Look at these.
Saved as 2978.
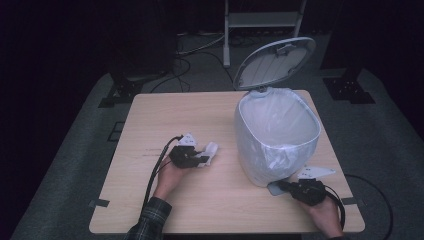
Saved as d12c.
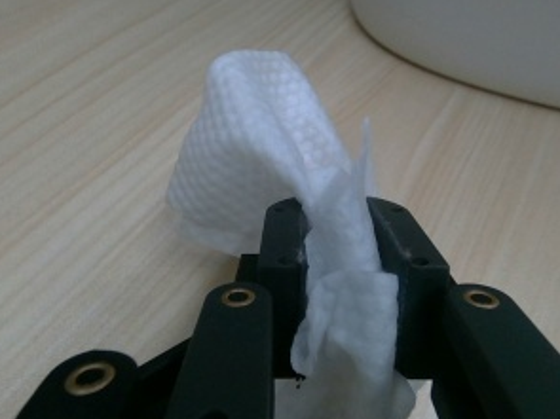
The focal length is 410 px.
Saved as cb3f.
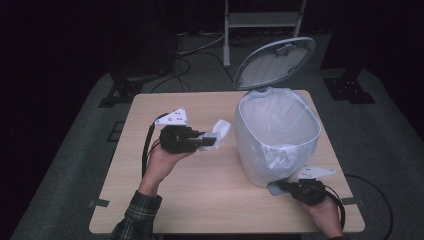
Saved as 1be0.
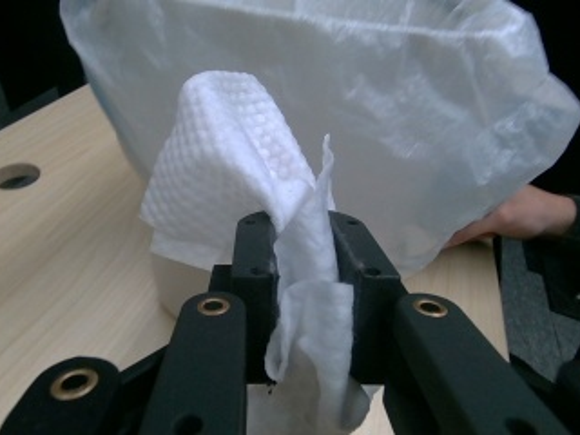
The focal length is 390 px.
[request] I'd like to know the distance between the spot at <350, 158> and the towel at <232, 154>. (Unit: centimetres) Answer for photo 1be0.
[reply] 8.0
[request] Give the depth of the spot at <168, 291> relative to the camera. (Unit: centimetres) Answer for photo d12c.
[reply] 12.8
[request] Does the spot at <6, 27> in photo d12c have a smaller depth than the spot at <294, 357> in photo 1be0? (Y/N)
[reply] N
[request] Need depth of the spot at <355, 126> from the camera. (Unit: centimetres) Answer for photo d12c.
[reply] 16.8
